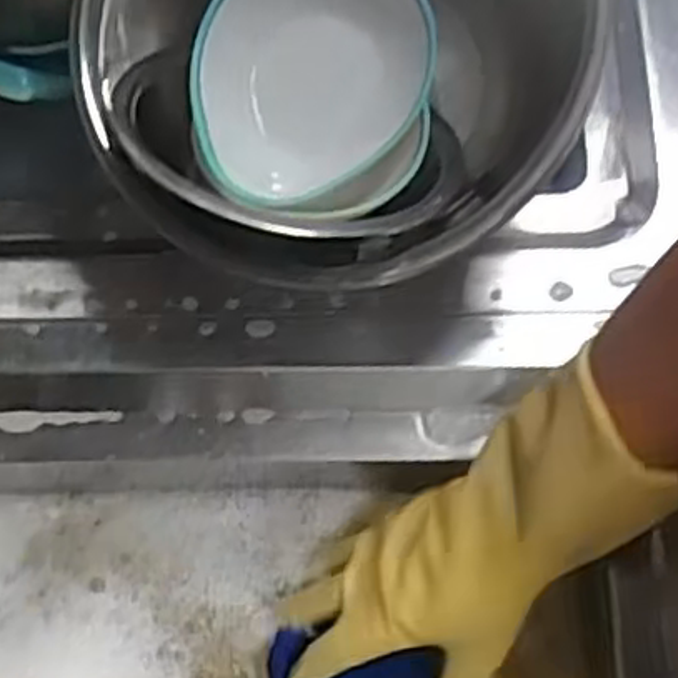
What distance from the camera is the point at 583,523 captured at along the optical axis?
1.636 ft

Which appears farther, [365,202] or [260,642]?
[260,642]

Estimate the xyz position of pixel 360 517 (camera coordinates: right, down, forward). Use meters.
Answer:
(0.013, 0.105, 0.653)

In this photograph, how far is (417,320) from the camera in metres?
0.599

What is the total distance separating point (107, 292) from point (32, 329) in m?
0.045

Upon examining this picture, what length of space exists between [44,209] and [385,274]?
23.2cm

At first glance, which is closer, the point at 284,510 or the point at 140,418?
the point at 140,418

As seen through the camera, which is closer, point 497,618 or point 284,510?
point 497,618

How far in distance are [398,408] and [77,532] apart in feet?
0.704

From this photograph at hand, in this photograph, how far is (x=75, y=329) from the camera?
0.601m

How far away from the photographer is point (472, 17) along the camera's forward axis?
0.680 meters

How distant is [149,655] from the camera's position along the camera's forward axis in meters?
0.635

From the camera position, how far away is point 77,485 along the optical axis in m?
0.669

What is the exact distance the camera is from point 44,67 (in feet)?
2.100

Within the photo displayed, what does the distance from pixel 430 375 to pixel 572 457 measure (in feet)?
0.374

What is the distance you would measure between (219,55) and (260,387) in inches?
6.97

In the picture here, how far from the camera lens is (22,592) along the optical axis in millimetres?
652

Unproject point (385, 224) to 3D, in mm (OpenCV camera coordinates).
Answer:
(22, -53, 517)

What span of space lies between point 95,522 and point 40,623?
0.065m

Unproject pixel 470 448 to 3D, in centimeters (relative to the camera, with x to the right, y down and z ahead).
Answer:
(7.0, 5.8, 58.9)

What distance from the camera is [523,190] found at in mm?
514
